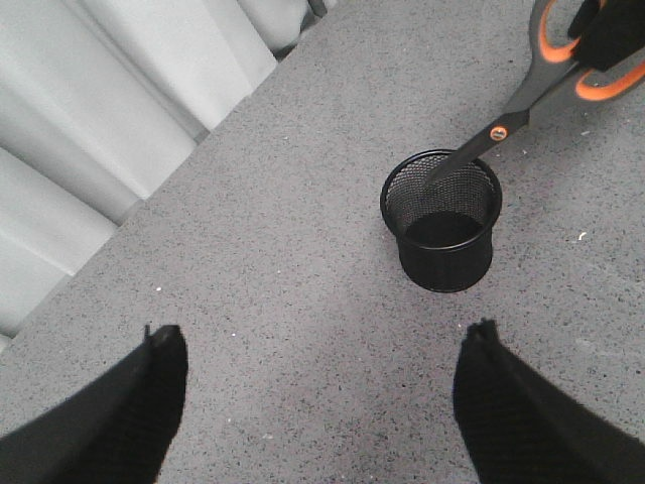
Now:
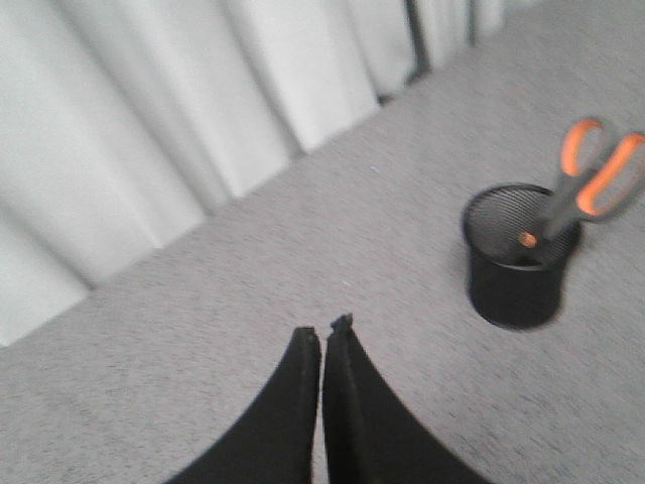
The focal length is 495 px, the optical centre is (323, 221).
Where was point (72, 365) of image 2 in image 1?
[9, 424]
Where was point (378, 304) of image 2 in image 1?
[314, 287]
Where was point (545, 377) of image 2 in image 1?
hidden
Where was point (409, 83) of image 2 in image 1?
[305, 28]
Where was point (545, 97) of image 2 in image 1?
[446, 22]
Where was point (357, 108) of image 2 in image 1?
[253, 72]
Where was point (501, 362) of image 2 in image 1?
[444, 323]
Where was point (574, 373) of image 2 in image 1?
[515, 319]
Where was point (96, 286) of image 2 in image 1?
[14, 333]
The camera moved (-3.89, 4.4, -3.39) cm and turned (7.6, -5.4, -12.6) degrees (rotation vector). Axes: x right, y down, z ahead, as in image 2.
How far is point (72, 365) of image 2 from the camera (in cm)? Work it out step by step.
Match in image 1: (9, 424)
Lens distortion: small
Without the rotation = (9, 424) rotated by (-7.6, 5.4, 12.6) degrees = (13, 420)
Shift in x = 13 - 72 = -59 px
Pixels from centre = 13 - 323 = -310 px
Depth = (focal length * move right - pixels from centre * move ahead) / shift = (495 * (-3.89) - (-310) * (-3.39)) / (-59) = (-1925.55 - 1050.9) / (-59) = -2976.45 / (-59) = 50.4 cm
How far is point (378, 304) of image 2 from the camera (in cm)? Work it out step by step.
Match in image 1: (314, 287)
Lens distortion: small
Without the rotation = (314, 287) rotated by (-7.6, 5.4, 12.6) degrees = (339, 357)
Shift in y = 357 - 304 = 53 px
Pixels from centre = 357 - 221 = 136 px
Depth = (focal length * move down - pixels from centre * move ahead) / shift = (495 * 4.4 - 136 * (-3.39)) / 53 = (2178 - (-461.04)) / 53 = 2639.04 / 53 = 49.8 cm
